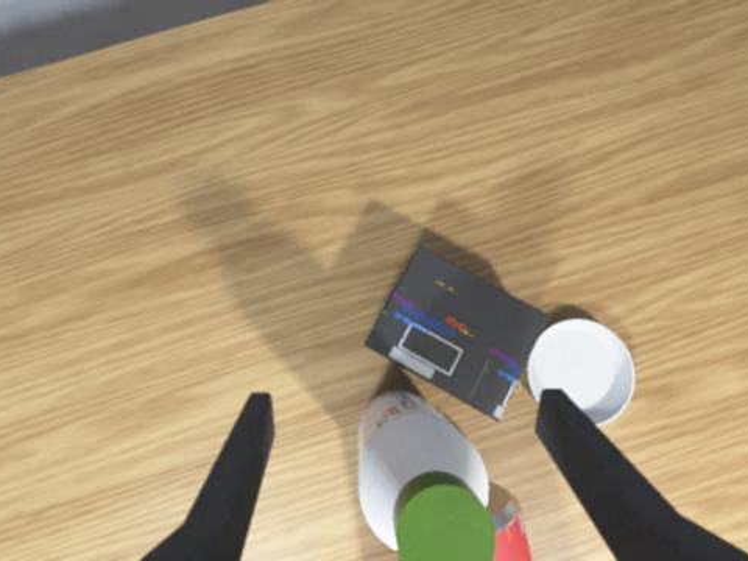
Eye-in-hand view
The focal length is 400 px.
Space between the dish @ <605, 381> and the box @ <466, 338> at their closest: 1 centimetre
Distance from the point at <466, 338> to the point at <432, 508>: 12 centimetres
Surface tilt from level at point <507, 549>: 28°
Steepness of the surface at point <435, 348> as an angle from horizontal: 0°
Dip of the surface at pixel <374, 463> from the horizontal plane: 66°
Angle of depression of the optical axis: 81°
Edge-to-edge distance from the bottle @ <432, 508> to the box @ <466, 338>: 1 centimetre
